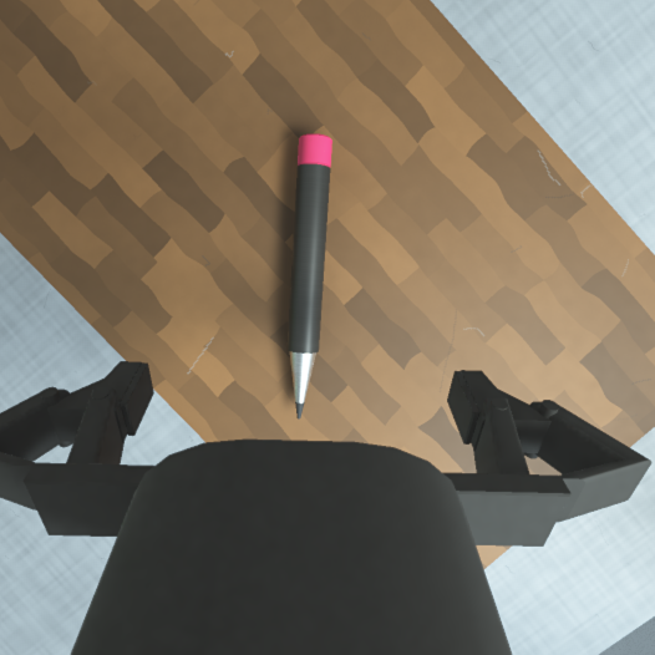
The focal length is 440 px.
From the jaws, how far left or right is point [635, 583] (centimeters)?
right: 18.9
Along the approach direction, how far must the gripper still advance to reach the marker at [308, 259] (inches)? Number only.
3.3
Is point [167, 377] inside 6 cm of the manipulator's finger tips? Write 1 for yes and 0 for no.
0
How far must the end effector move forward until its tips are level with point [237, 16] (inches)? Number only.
6.0
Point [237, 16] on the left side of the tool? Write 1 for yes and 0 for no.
1
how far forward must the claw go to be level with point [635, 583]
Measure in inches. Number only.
0.8
